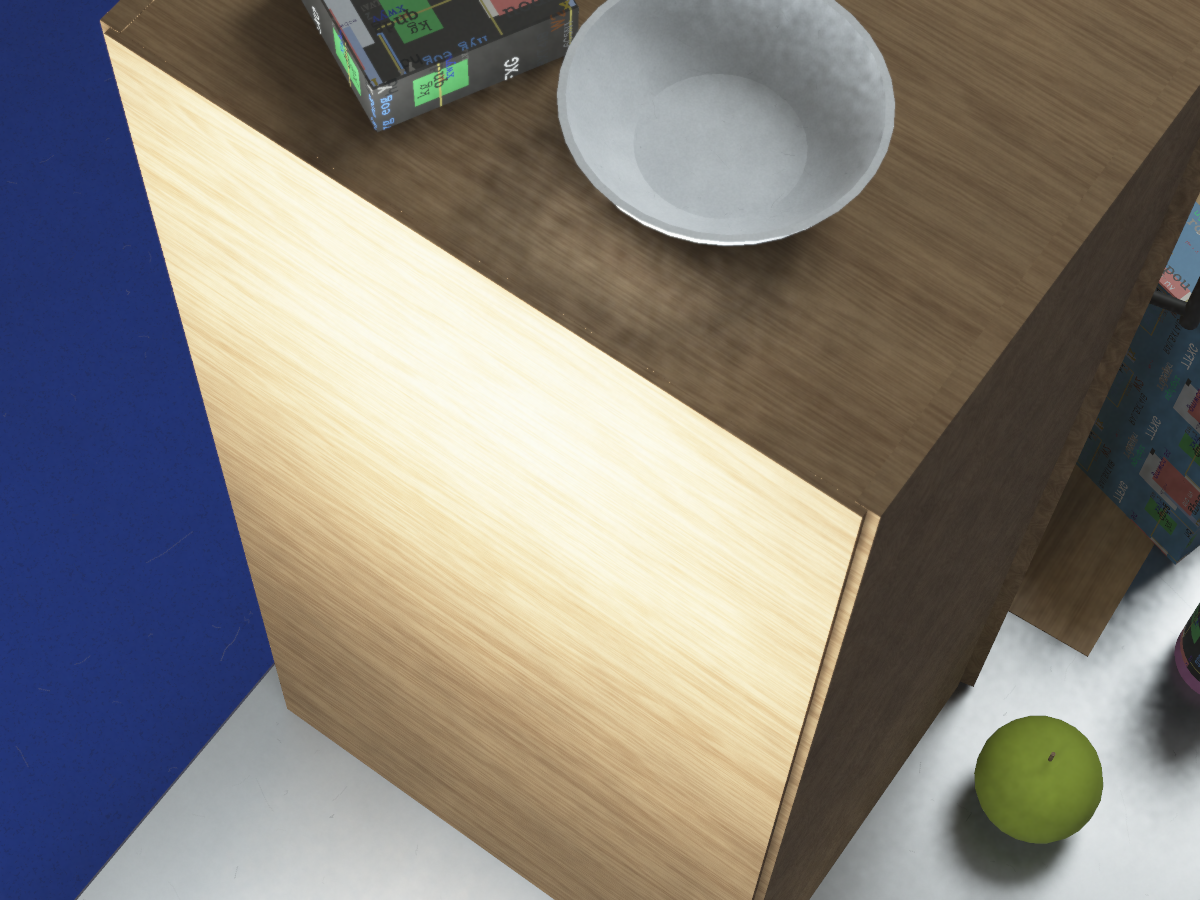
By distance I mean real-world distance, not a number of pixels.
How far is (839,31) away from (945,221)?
0.08 metres

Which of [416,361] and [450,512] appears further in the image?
[450,512]

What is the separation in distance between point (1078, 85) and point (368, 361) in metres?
0.30

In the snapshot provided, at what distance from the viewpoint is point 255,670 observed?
7.018ft

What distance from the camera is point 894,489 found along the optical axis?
0.77 metres

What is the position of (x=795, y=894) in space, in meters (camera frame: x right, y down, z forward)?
(0.110, 0.250, 1.311)

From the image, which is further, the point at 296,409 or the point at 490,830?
the point at 490,830

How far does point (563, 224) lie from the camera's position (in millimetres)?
816

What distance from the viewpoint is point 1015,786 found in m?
1.39

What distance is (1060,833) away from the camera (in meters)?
1.40

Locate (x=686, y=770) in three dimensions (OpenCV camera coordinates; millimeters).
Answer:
(40, 148, 1075)

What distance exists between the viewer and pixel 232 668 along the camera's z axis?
213.9 centimetres

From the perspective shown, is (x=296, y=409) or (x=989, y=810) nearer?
(x=296, y=409)

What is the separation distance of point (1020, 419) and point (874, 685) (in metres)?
0.16

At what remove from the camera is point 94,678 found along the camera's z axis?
2.13 m

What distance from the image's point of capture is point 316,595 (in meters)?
1.23

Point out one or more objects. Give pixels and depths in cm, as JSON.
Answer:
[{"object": "bowl", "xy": [726, 113], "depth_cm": 83.5}]

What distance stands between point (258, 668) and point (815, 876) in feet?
2.94
